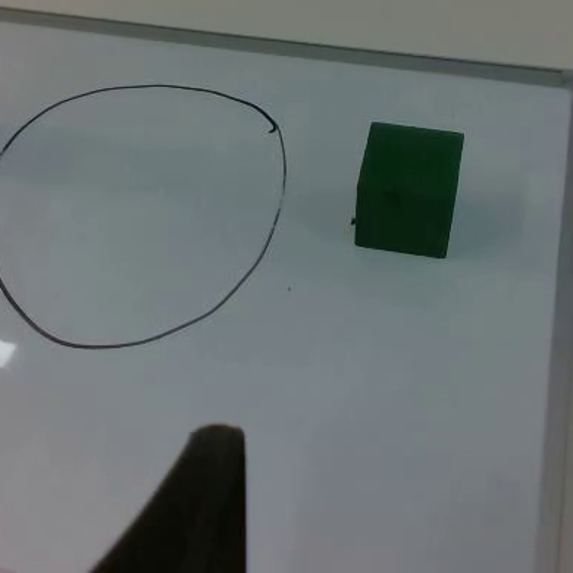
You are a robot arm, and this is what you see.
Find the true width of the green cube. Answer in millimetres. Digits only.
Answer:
47
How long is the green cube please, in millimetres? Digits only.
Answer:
66
